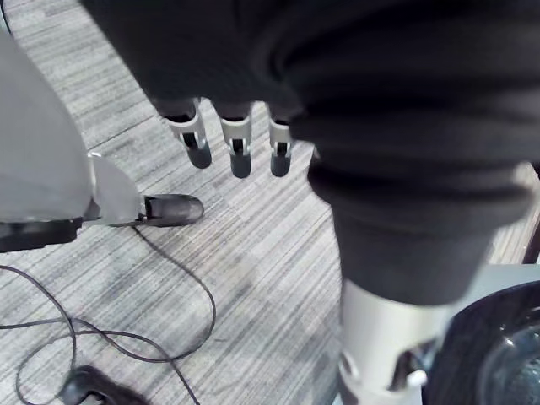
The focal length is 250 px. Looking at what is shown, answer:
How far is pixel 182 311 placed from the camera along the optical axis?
519mm

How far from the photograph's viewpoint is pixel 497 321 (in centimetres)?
45.8

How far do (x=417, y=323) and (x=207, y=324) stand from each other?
0.54 m

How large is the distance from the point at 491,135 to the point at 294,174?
0.64 metres

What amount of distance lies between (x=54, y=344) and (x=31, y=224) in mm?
384

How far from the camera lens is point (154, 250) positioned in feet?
1.70

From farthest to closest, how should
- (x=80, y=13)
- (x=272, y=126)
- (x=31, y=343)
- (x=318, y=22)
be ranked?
(x=80, y=13)
(x=31, y=343)
(x=272, y=126)
(x=318, y=22)

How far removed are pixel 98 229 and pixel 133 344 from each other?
0.23m

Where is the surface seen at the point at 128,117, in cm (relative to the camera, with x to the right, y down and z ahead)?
(-31.0, -19.6, 53.3)

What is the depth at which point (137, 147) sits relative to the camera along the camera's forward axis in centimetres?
53.1

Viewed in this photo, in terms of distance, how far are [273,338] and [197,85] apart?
0.61 meters

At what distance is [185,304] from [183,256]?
98mm

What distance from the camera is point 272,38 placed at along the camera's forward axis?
4.7cm

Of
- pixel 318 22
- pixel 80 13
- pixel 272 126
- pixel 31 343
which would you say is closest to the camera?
pixel 318 22

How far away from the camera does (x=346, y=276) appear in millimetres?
71

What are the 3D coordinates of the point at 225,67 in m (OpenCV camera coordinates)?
(-0.012, -0.034, 0.061)

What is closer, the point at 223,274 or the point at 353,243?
the point at 353,243

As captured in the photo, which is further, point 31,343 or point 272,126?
point 31,343

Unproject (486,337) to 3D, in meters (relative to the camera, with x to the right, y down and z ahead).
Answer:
(0.379, 0.229, 0.449)

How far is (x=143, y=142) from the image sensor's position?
0.54 metres

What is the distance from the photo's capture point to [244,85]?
0.07 metres

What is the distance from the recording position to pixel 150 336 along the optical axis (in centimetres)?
49.2
